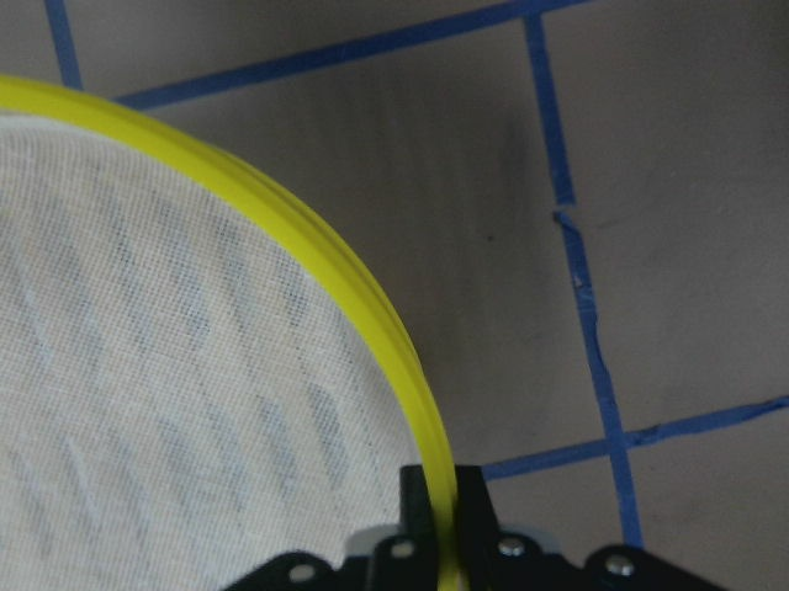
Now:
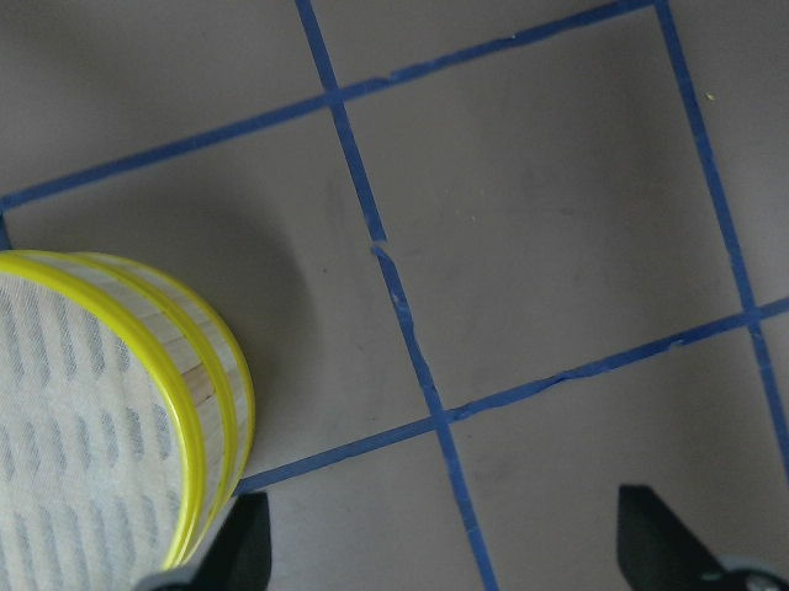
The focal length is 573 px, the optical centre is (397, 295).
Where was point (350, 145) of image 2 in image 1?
[543, 74]
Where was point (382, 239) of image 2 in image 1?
[570, 203]
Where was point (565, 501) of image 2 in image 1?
[761, 559]
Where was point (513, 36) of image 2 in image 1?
out of view
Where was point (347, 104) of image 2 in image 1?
[545, 16]
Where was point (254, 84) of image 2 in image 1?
out of view
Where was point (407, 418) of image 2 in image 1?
[575, 436]
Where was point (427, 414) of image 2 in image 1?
[601, 434]
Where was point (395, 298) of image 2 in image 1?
[578, 281]
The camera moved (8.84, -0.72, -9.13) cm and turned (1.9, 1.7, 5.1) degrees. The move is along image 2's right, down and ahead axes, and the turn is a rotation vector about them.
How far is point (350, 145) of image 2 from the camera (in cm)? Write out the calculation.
Match in image 1: (543, 74)
Lens distortion: small
With the camera's turn undone = (543, 74) rotated by (-1.9, -1.7, -5.1) degrees = (504, 86)
Disparity in x = 504 − 350 = 154 px
Pixels from centre = 504 − 397 = 107 px
Depth = (focal length × move right − pixels from centre × move ahead) ÷ disparity = (573 × 8.84 − 107 × (-9.13)) ÷ 154 = (5065.32 − (-976.91)) ÷ 154 = 6042.23 ÷ 154 = 39.2 cm
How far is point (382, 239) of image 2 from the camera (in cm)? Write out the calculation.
Match in image 1: (570, 203)
Lens distortion: small
With the camera's turn undone = (570, 203) rotated by (-1.9, -1.7, -5.1) degrees = (543, 209)
Disparity in x = 543 − 382 = 161 px
Pixels from centre = 543 − 397 = 146 px
Depth = (focal length × move right − pixels from centre × move ahead) ÷ disparity = (573 × 8.84 − 146 × (-9.13)) ÷ 161 = (5065.32 − (-1332.98)) ÷ 161 = 6398.3 ÷ 161 = 39.7 cm
